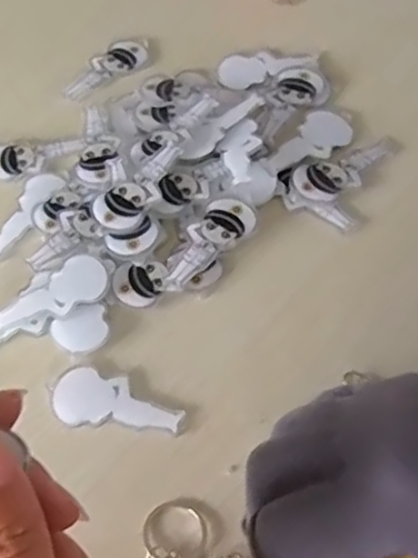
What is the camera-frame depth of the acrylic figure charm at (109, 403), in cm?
28.8
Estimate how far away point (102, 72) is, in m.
0.394
